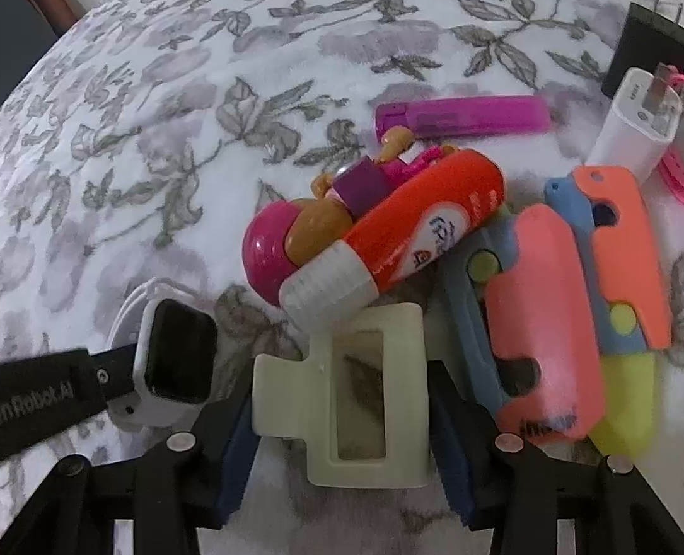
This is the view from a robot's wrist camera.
(1) does the bed near (183, 137) sit further than 0.4 m away from the lens
Answer yes or no.
Solution: no
(2) Estimate depth: the cream hair clip near (359, 402). In m, please.
Solution: 0.119 m
(3) Say the depth of the point at (309, 238). In m, please.
Solution: 0.117 m
(4) What depth would a depth sensor at the camera report for the point at (666, 222), in m?
Solution: 0.124 m
(5) what is distance of the point at (174, 116) to the camera
In m, please.
Solution: 0.217 m
